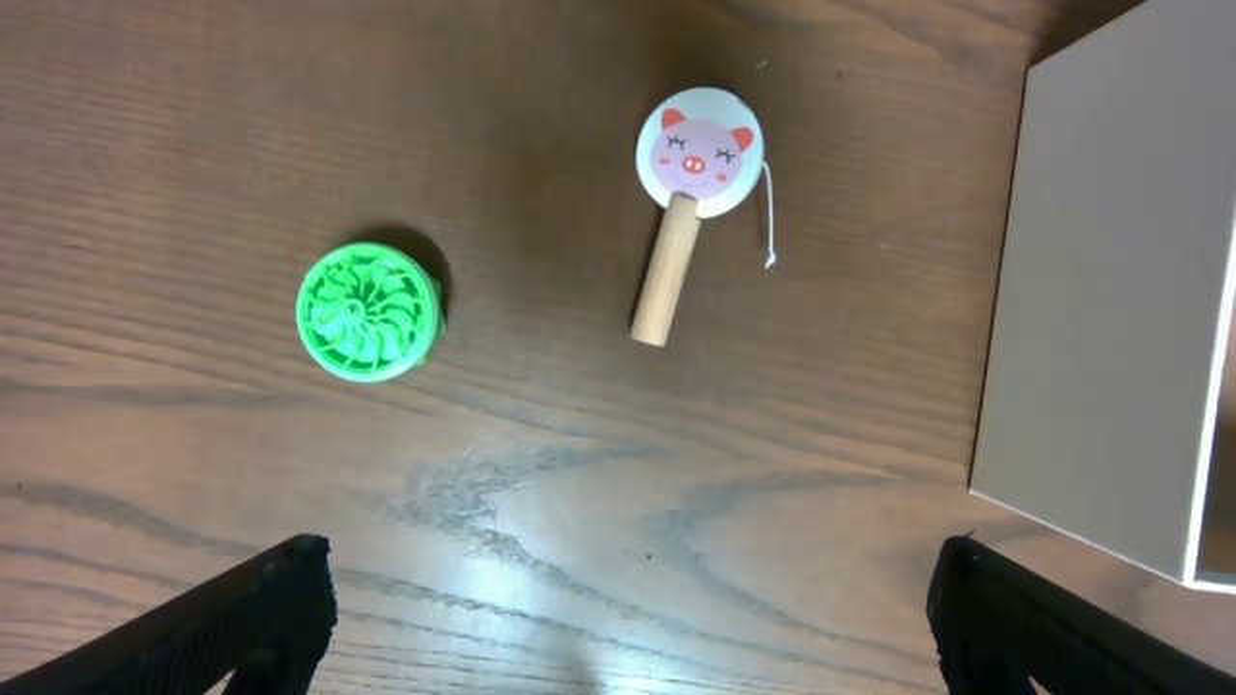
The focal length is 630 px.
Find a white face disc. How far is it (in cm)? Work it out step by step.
Position in the image: (702, 136)
Edges: (642, 132), (760, 168)
Size in the image = √((760 − 642)² + (168 − 132)²) = 123 px
Actual size ≈ 4.9 cm
Distance = focal length × actual size / size in the image = 630 × 4.9 / 123 = 25.1 cm
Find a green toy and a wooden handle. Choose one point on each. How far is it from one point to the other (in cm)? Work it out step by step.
Green toy: pixel (371, 321), depth ≈ 23.1 cm
Wooden handle: pixel (680, 222), depth ≈ 24.2 cm
Gap across the image ≈ 12.1 cm
Depth gap = 24.2 − 23.1 = 1.1 cm
Total distance = √(gap across the image² + depth gap²) = √(12.1² + 1.1²) = 12.1 cm
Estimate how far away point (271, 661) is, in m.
0.082
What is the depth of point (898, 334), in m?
0.270
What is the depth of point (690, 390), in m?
0.265
